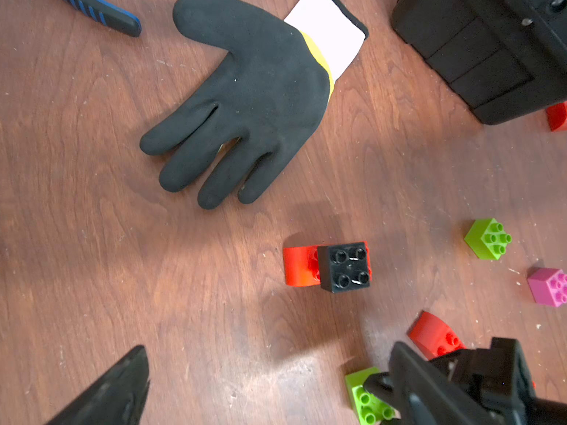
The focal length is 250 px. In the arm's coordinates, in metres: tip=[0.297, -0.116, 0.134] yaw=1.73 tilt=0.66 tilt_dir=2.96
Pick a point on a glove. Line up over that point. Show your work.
Glove: pixel (260, 101)
Spot straight below the gripper: (235, 296)
Offset right in the image ≈ 0.018 m
Offset up in the image ≈ 0.162 m
Image right, in the arm's axes = (cos(yaw), sin(yaw)) = (cos(1.73), sin(1.73)) = (-0.159, 0.987)
Image up, in the arm's axes = (-sin(yaw), cos(yaw)) = (-0.987, -0.159)
Move = offset right × image right + offset up × image up = 0.018 × (-0.159, 0.987) + 0.162 × (-0.987, -0.159) = (-0.163, -0.008) m
New position = tip + move = (0.297, -0.116) + (-0.163, -0.008) = (0.134, -0.124) m
Length of the move = √((-0.163)² + (-0.008)²) = 0.163 m
Lined up before the move (within 0.02 m)? 0.163 ≥ 0.02, so no
